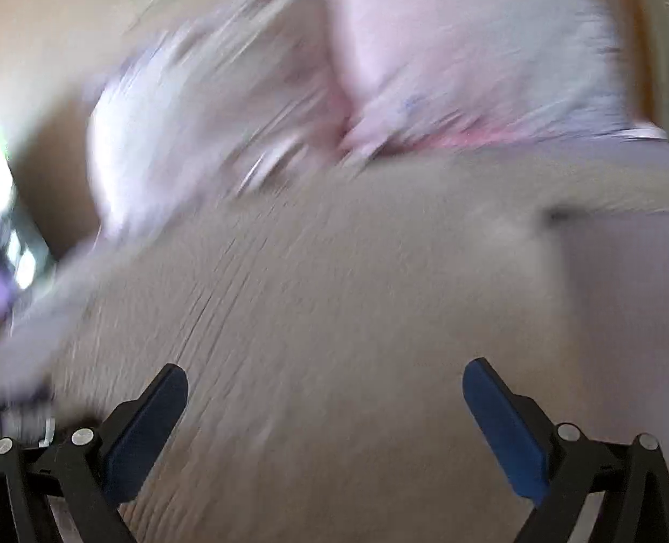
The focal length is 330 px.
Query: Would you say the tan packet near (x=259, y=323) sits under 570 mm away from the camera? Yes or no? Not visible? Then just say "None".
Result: None
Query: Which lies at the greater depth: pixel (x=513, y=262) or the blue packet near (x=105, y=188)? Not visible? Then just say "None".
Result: None
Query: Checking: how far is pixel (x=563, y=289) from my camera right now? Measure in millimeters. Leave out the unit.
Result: 170
